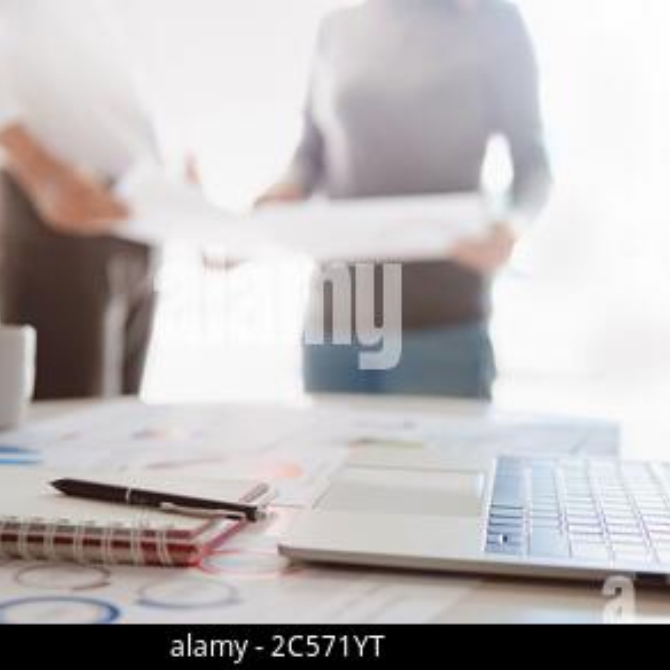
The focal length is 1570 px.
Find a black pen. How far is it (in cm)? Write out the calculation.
Pixel: (161, 501)
Edge pixels: (53, 485), (265, 515)
Size in the image = sqrt((265 - 53)^2 + (515 - 485)^2) = 214 px
Physical size ≈ 12.1 cm
Distance from the camera = focal length * physical size / size in the image = 1570 * 12.1 / 214 = 88.8 cm
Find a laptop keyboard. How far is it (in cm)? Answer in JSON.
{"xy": [595, 515], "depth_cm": 89.6}
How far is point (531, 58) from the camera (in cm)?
167.0
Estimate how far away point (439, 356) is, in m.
1.648
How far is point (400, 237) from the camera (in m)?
1.716
